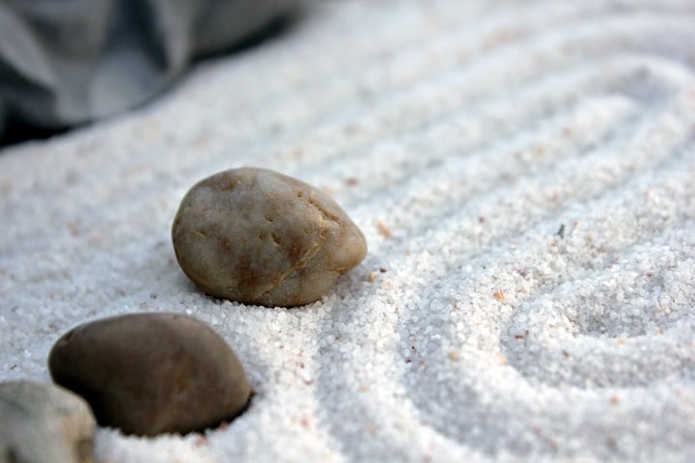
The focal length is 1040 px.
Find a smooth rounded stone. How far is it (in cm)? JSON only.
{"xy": [152, 373], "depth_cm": 15.2}
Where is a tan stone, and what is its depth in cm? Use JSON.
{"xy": [264, 237], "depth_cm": 17.2}
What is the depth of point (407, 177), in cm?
21.5
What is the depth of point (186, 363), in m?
0.154
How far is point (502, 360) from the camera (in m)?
0.164
